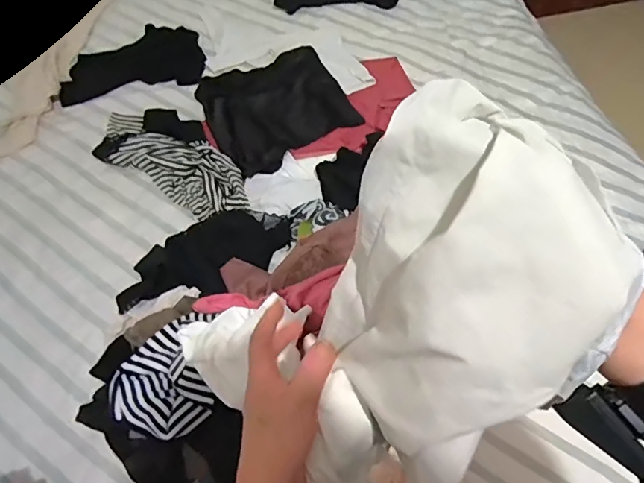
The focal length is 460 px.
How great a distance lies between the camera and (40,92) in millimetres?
1180

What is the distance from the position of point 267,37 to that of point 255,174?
19.05 inches

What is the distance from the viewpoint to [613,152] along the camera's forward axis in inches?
42.00

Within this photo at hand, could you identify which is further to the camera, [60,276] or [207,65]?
[207,65]

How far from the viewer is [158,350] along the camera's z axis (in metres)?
0.788

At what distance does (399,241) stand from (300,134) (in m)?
0.786

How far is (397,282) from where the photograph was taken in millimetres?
300

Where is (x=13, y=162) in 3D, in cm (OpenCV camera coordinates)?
(-74.4, -19.1, 110.7)

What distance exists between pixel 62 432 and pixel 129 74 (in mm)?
889

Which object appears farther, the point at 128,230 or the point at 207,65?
the point at 207,65

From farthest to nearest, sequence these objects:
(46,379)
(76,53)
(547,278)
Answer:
(76,53) → (46,379) → (547,278)

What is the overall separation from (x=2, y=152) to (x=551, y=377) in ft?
4.195

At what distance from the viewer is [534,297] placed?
0.833ft

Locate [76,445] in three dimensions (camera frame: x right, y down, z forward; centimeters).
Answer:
(-42.5, 35.3, 79.5)

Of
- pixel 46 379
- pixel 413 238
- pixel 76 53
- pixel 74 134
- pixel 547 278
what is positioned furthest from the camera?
pixel 76 53

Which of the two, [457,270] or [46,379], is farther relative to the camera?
[46,379]

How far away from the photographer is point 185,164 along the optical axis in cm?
103.7

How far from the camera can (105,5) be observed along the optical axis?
1.343 m

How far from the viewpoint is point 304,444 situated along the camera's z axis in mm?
332

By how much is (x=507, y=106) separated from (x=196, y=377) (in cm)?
95.7

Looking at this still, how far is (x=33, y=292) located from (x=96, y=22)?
83.3cm

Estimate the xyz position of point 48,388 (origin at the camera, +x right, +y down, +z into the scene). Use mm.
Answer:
(-501, 269, 841)

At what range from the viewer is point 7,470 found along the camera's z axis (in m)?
0.781
